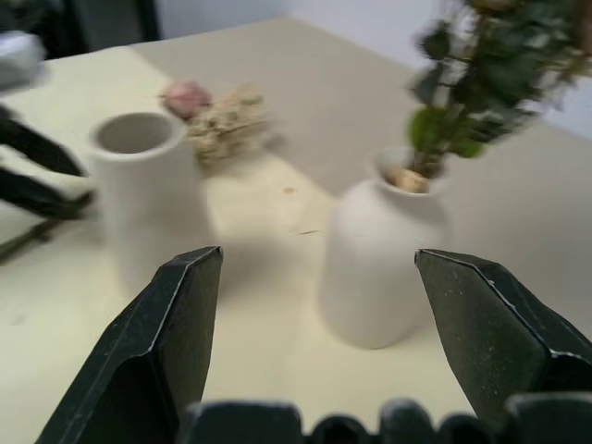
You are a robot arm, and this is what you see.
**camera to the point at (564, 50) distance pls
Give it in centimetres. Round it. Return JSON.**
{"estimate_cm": 14}

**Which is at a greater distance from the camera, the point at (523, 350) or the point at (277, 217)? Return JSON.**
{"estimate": "point at (277, 217)"}

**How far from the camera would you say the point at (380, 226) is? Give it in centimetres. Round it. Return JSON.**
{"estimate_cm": 21}

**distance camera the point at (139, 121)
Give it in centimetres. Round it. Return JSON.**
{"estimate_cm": 23}

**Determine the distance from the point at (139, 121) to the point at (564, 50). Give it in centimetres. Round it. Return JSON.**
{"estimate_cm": 22}

